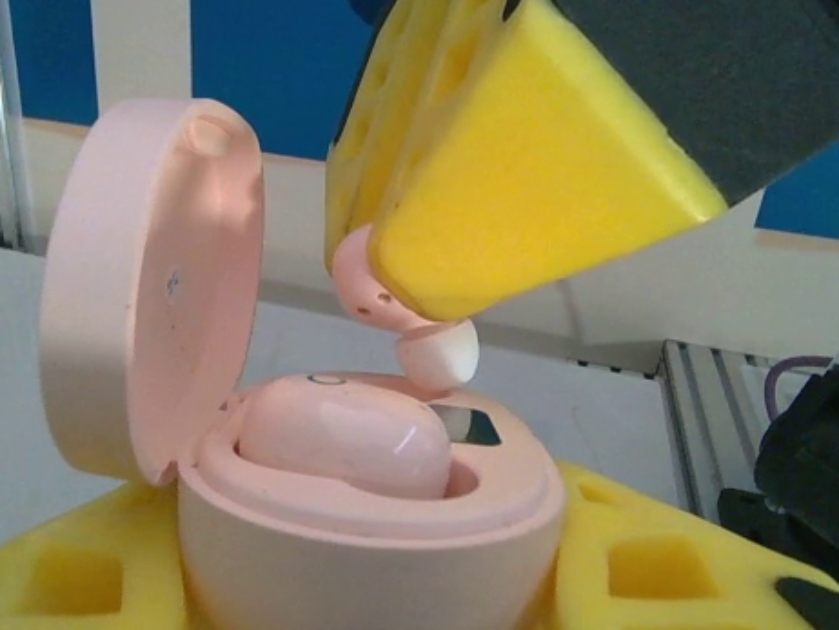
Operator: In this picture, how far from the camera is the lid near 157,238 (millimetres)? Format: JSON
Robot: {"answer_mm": 73}
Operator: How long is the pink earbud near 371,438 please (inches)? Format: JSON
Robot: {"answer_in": 0.9}
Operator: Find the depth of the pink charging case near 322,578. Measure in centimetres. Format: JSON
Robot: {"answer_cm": 6.5}
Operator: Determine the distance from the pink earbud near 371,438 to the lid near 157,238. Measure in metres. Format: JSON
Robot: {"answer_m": 0.030}
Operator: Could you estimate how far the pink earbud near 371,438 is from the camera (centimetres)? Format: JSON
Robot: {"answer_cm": 7.4}
